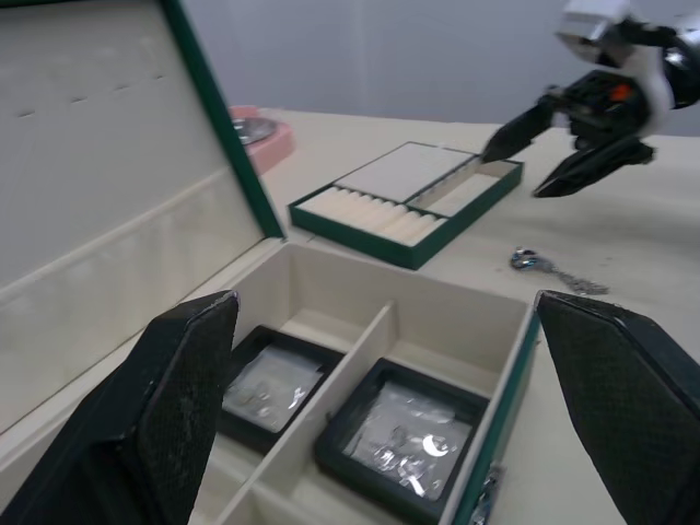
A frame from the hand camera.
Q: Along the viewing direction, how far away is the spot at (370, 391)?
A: approx. 23.8 cm
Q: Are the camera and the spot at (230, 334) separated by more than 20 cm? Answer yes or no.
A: no
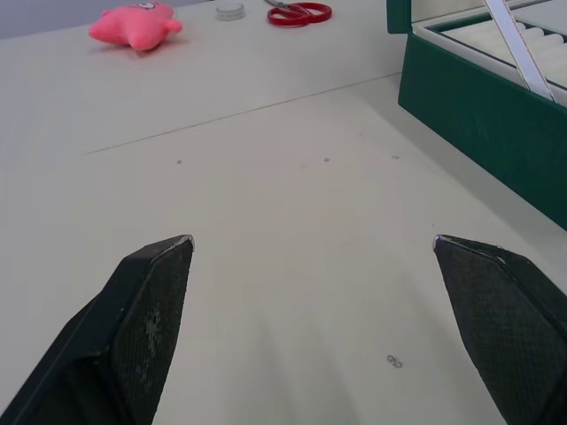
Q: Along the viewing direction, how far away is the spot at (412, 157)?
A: approx. 23.9 cm
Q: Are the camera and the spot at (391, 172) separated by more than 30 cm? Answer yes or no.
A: no
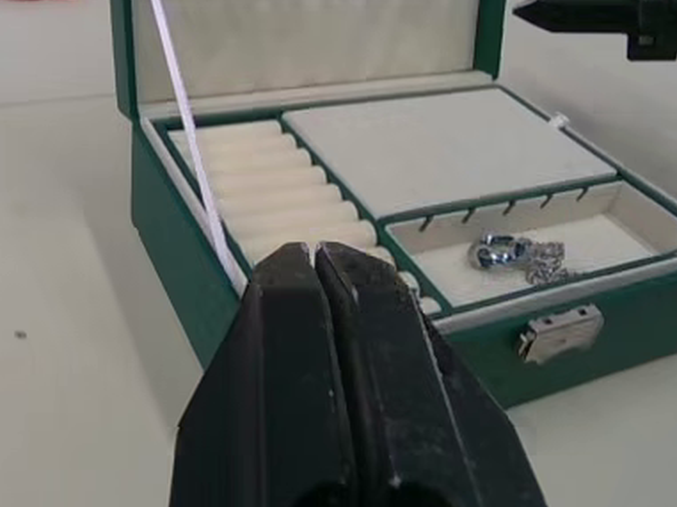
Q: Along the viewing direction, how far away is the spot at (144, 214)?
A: approx. 32.6 cm
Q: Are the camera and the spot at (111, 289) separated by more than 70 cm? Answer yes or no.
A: no
